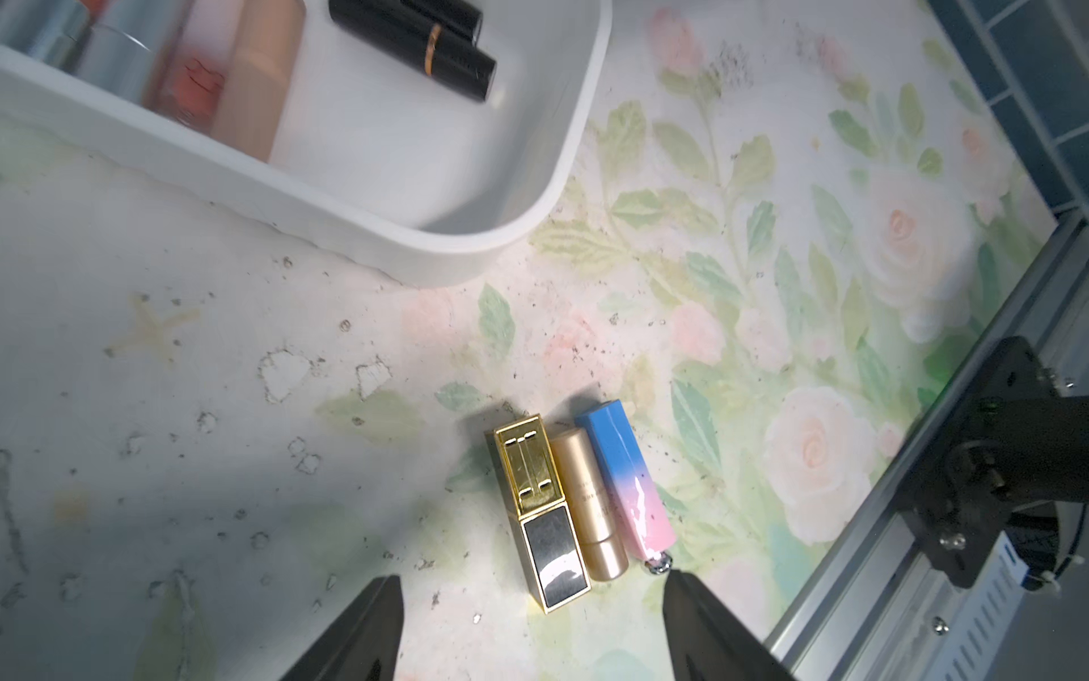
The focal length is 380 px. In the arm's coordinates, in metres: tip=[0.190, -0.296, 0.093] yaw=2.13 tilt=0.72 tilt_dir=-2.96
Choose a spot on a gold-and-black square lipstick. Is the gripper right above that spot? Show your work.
Gold-and-black square lipstick: at (543, 517)
Where the gripper would land: (475, 518)
Offset right in the image ≈ 0.026 m
Offset up in the image ≈ 0.002 m
Image right, in the arm's axes = (cos(yaw), sin(yaw)) = (cos(2.13), sin(2.13)) = (-0.531, 0.848)
Image up, in the arm's axes = (-sin(yaw), cos(yaw)) = (-0.848, -0.531)
Move = offset right × image right + offset up × image up = 0.026 × (-0.531, 0.848) + 0.002 × (-0.848, -0.531) = (-0.016, 0.021) m
Goal = tip + move = (0.190, -0.296) + (-0.016, 0.021) = (0.174, -0.275) m
Length of the move = √((-0.016)² + 0.021²) = 0.026 m
Lined up (within 0.02 m)? 0.026 ≥ 0.02, so no
